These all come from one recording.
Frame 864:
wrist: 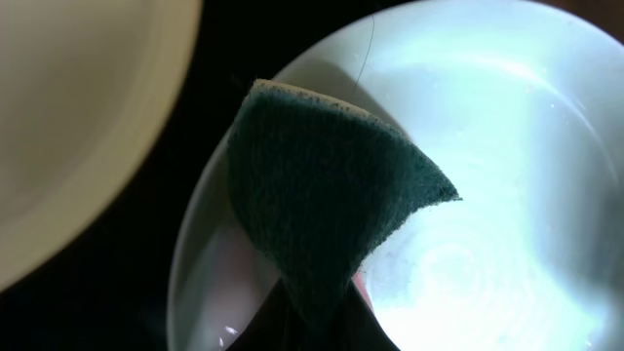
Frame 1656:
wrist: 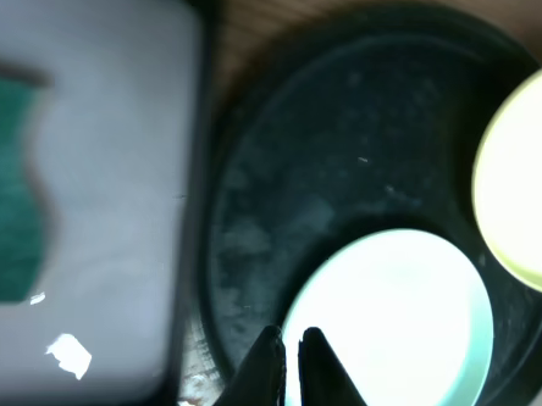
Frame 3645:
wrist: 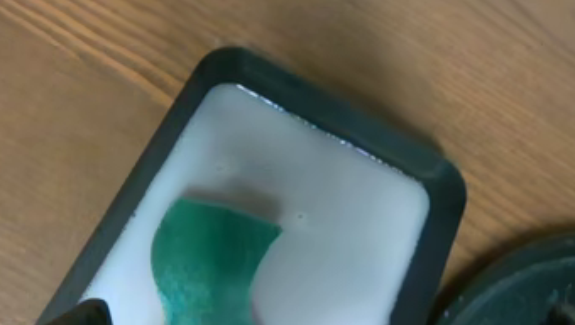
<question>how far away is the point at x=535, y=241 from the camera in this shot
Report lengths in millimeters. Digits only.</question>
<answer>387</answer>
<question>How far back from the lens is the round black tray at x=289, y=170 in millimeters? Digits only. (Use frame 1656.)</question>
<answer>275</answer>
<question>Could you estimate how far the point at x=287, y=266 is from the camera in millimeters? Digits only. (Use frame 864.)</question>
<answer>78</answer>
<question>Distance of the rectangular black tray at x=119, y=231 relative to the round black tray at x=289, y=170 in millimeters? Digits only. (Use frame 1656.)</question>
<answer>116</answer>
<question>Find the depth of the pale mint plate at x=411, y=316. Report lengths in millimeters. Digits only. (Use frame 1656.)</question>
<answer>311</answer>
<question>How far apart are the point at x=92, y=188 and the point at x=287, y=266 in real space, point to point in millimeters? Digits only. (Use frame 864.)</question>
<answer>53</answer>
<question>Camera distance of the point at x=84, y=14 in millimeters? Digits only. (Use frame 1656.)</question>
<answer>233</answer>
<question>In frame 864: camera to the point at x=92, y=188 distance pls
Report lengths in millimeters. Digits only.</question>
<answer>80</answer>
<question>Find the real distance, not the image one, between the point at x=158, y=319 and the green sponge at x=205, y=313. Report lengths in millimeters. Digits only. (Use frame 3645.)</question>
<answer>35</answer>
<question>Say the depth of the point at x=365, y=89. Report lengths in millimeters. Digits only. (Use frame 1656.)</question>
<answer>287</answer>
